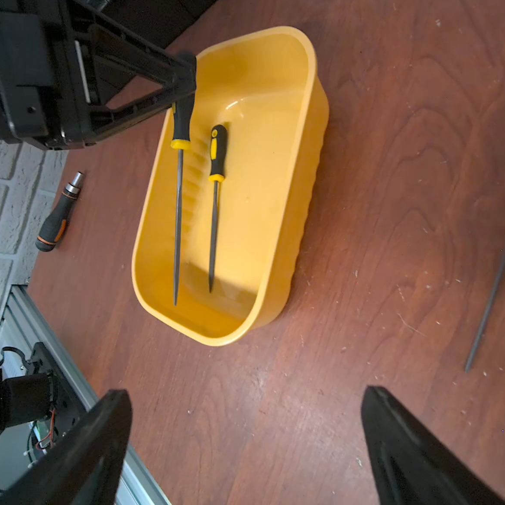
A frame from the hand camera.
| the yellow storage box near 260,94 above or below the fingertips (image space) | above |
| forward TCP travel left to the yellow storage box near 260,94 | 10.9 inches |
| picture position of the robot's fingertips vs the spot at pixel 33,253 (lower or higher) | lower |
